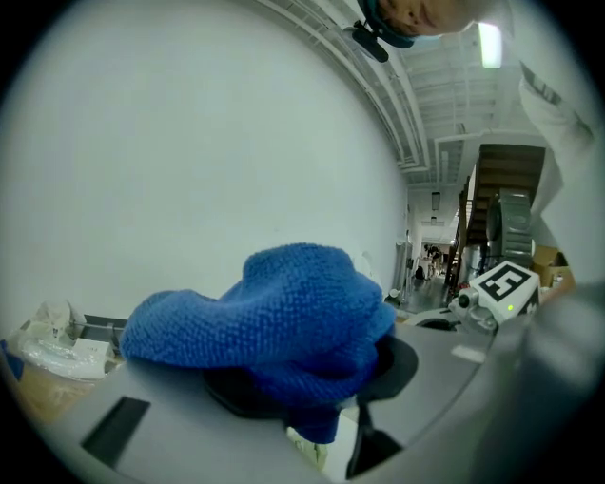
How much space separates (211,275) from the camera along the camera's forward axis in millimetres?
435

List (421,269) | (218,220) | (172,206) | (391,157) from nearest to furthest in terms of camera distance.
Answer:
(172,206) → (218,220) → (391,157) → (421,269)

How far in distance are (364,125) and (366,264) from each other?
4.623 ft

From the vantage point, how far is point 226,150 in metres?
0.429

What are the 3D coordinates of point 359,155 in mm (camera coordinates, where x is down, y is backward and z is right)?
(-757, -1092, 492)

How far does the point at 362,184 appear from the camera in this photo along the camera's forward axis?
3.782 ft

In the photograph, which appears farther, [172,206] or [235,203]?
[235,203]

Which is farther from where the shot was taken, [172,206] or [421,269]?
[421,269]

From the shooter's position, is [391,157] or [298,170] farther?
[391,157]

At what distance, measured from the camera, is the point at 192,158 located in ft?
1.172

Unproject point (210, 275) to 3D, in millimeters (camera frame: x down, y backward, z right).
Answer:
(113, -432, -310)

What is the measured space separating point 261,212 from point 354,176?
0.853m

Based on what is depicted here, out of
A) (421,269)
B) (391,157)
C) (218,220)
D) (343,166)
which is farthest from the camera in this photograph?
(421,269)

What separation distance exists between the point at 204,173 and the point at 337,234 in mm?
777

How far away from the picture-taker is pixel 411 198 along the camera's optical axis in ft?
10.799

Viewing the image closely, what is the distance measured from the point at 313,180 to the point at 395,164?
7.231 feet

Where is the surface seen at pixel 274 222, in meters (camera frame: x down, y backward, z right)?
(-0.080, -0.595, -0.118)

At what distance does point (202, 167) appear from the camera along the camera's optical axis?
383 mm

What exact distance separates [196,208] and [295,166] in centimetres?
47.3

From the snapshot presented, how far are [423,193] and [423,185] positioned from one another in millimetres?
456

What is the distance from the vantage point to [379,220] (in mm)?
1468

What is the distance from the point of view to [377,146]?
1406 millimetres

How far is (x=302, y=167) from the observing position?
2.227 ft
